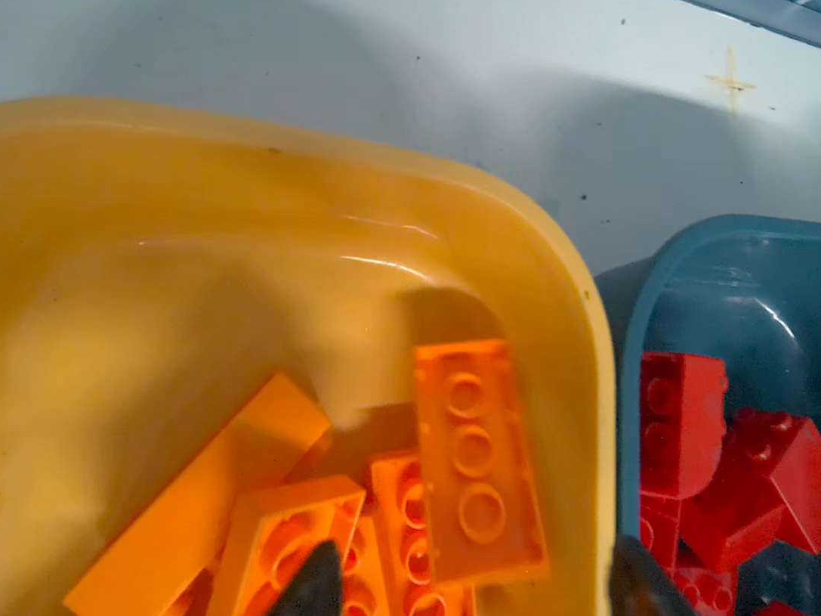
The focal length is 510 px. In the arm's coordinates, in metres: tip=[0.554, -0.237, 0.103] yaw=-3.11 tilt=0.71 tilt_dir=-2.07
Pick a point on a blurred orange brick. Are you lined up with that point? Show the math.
Blurred orange brick: at (477, 462)
Spot straight below the gripper: (381, 468)
Offset right in the picture ≈ 0.023 m
Offset up in the picture ≈ 0.003 m
Picture right, in the arm's axes = (cos(yaw), sin(yaw)) = (cos(-3.11), sin(-3.11)) = (-1.000, -0.032)
Picture up, in the arm's axes = (-sin(yaw), cos(yaw)) = (0.032, -1.000)
Move = offset right · picture right + offset up · picture up = 0.023 · (-1.000, -0.032) + 0.003 · (0.032, -1.000) = (-0.023, -0.004) m
New position = tip + move = (0.554, -0.237) + (-0.023, -0.004) = (0.531, -0.241) m
Distance to move = √((-0.023)² + (-0.004)²) = 0.023 m
Lined up (within 0.02 m)? 0.023 ≥ 0.02, so no
